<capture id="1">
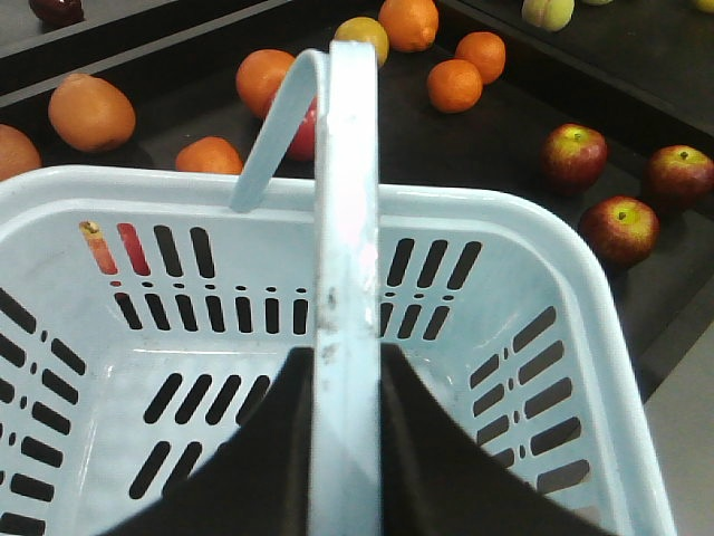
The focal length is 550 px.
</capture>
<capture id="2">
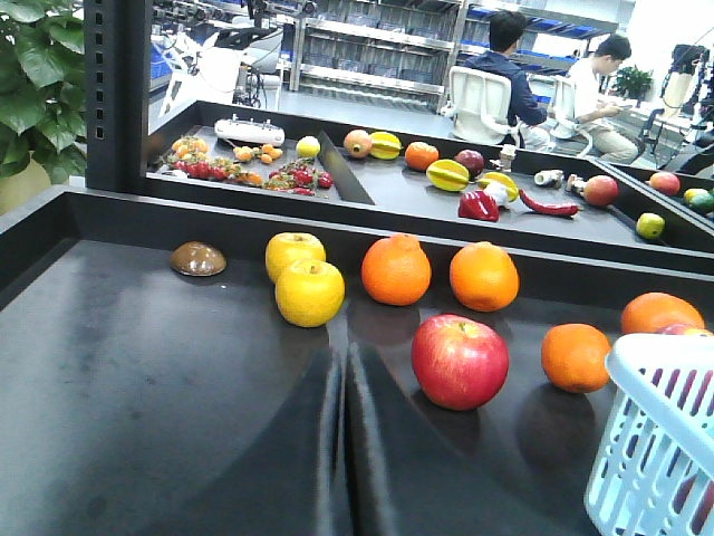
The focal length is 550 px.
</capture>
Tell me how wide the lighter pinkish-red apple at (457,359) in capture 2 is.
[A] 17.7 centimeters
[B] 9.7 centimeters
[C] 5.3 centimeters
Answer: B
